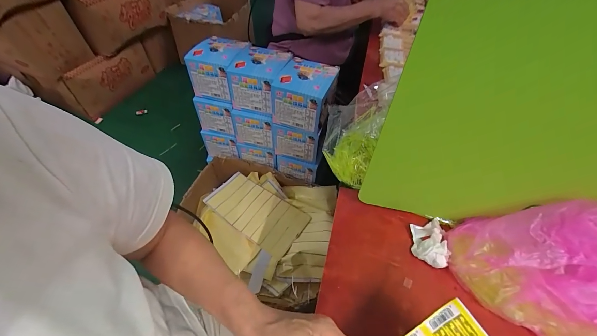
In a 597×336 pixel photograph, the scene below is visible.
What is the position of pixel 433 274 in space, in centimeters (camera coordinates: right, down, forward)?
(19.4, 15.2, 37.8)

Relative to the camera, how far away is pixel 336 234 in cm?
41.9

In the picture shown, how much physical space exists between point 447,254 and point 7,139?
460 millimetres

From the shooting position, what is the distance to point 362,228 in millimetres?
421

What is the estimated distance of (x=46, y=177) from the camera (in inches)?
6.68

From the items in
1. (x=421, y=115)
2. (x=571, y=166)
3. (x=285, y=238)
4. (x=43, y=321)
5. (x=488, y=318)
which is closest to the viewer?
(x=43, y=321)

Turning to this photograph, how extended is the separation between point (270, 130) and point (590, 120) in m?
0.754

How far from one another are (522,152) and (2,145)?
807 mm

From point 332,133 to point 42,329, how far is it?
1.511 ft

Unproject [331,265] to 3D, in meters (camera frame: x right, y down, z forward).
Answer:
(0.048, 0.143, 0.387)

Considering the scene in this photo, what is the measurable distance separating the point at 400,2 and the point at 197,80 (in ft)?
2.287

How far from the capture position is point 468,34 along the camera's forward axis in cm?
38.6

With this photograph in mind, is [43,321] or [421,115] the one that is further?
[421,115]

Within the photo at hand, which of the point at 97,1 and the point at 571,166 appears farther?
the point at 97,1

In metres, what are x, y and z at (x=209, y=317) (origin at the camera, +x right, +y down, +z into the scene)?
(-0.145, 0.241, 0.427)

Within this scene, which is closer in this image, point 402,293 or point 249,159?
point 402,293

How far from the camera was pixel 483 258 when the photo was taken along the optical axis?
345 millimetres

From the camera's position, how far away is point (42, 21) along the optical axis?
1.158 m

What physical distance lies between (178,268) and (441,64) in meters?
0.496

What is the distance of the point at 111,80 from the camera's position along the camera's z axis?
156.3 cm

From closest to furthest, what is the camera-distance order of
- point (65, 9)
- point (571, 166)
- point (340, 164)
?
1. point (340, 164)
2. point (571, 166)
3. point (65, 9)

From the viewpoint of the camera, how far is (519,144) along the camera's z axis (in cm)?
58.2

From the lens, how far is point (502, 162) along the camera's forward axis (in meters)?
0.615
